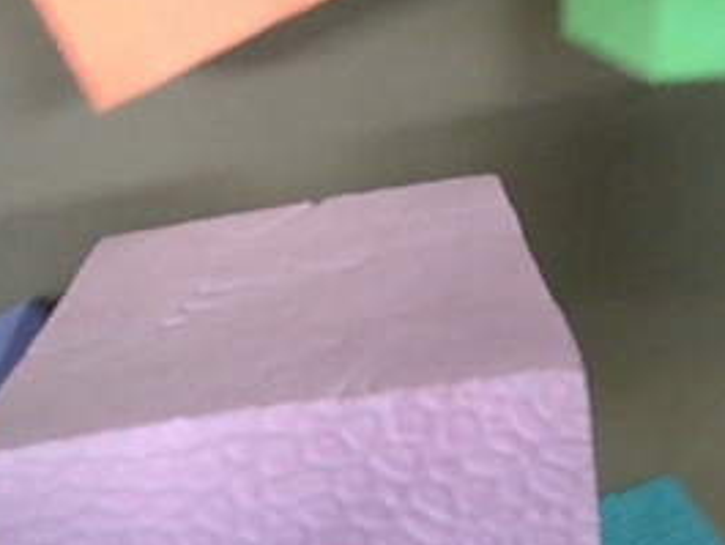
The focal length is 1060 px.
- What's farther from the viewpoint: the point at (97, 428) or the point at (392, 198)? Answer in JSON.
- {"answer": "point at (392, 198)"}
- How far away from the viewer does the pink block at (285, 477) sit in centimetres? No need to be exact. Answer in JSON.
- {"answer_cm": 10}
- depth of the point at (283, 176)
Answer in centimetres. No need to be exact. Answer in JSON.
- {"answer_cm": 28}
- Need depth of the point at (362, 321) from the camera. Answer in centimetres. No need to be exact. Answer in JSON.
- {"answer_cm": 11}
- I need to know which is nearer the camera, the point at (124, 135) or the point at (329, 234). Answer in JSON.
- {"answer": "point at (329, 234)"}
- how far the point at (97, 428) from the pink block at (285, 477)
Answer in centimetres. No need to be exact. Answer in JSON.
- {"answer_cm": 2}
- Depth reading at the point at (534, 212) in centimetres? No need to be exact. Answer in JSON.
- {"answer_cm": 29}
